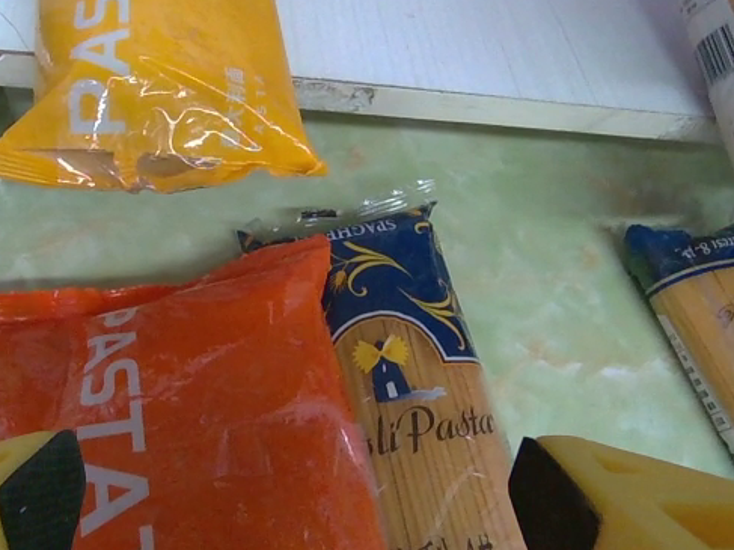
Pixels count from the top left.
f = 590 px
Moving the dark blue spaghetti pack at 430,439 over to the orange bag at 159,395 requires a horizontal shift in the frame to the left.
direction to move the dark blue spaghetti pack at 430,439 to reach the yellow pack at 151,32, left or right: left
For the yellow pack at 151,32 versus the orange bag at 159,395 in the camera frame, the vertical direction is up.
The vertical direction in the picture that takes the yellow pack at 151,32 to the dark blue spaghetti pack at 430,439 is down.
